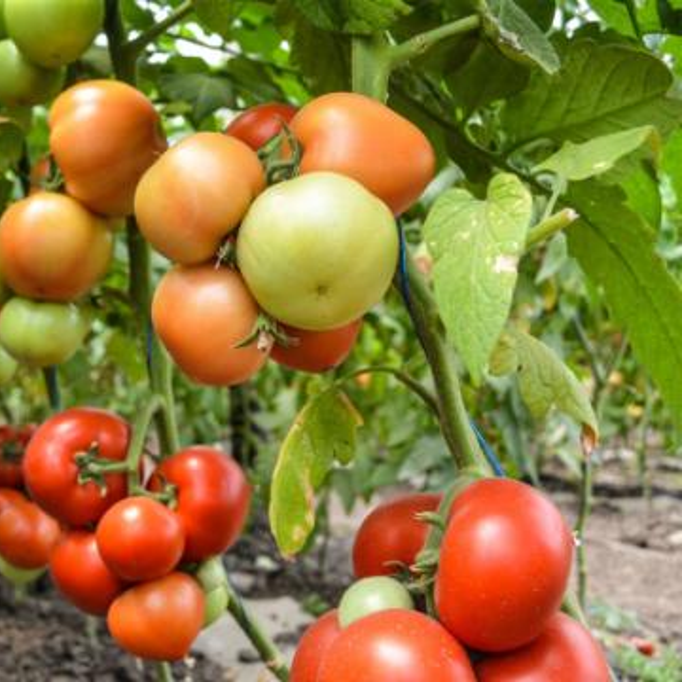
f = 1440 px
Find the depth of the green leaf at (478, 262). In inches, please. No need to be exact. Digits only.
23
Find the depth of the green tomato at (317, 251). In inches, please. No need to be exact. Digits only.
25
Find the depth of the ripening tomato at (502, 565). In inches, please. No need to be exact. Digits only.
24
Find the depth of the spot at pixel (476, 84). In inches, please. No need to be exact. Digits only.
30
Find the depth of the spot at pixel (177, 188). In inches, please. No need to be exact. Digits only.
27
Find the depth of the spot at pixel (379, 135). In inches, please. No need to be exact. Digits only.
26
